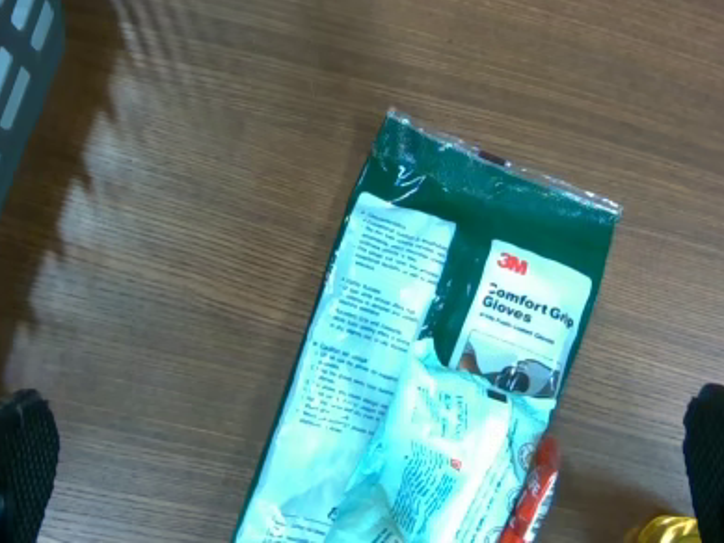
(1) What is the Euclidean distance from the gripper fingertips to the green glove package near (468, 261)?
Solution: 8.3 inches
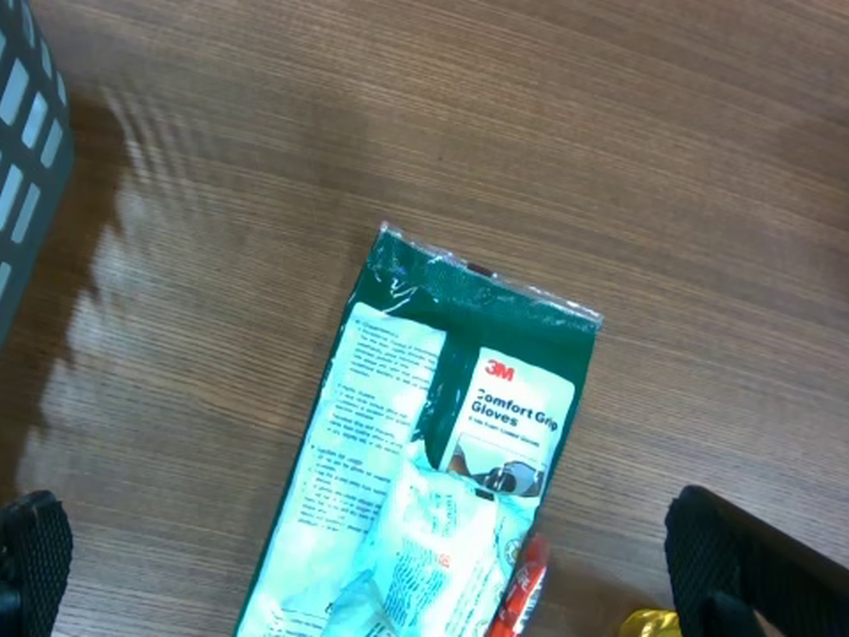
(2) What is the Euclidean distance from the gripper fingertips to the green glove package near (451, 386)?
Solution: 8.2 inches
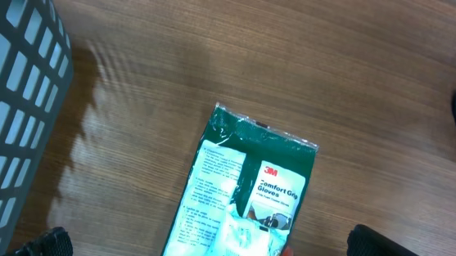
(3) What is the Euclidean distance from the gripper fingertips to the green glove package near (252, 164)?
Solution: 8.4 inches
